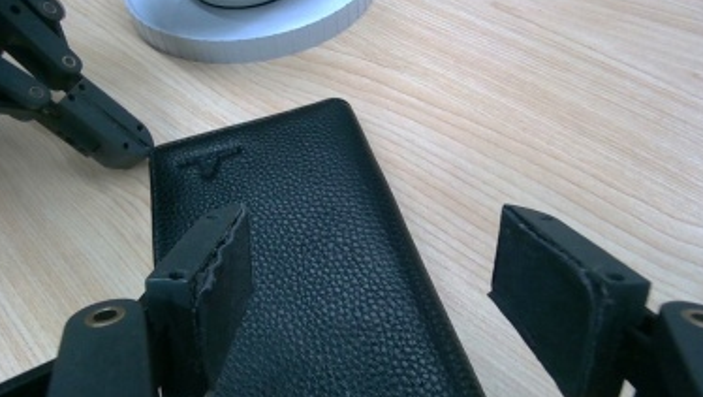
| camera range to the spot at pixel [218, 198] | 16.2 cm |
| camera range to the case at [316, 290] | 13.9 cm |
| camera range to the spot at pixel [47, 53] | 15.7 cm |
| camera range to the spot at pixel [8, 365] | 13.9 cm |
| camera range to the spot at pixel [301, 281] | 14.1 cm |
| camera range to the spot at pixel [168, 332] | 6.4 cm |
